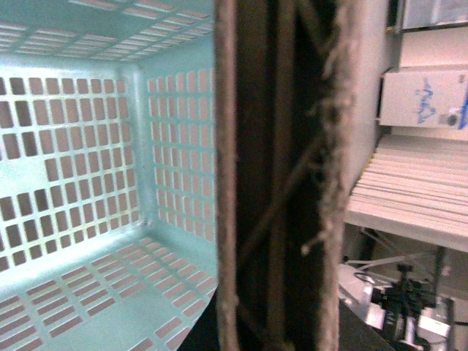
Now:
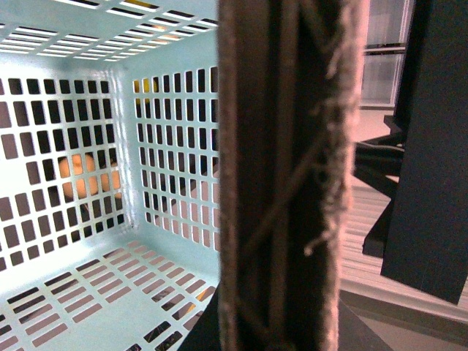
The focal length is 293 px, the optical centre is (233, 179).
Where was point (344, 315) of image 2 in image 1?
on the gripper
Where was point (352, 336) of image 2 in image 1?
on the gripper
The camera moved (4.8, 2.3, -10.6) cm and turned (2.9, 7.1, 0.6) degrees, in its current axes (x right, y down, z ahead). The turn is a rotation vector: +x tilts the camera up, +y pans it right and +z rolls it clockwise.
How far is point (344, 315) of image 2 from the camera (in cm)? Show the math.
In image 1: it moves with the camera, so can't triangulate
Estimated depth ≈ 6.2 cm
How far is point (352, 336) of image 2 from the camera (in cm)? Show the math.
In image 1: it moves with the camera, so can't triangulate
Estimated depth ≈ 5.8 cm
